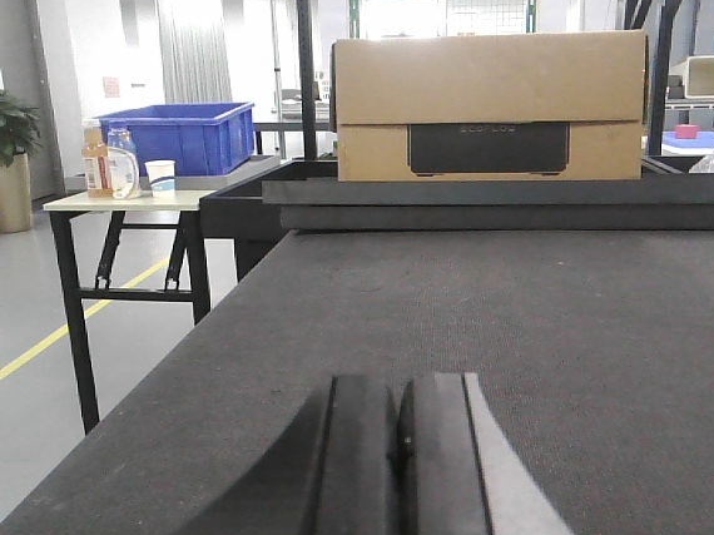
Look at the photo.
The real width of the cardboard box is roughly twenty-two centimetres.
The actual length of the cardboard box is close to forty-eight centimetres.
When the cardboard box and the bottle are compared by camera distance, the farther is the bottle.
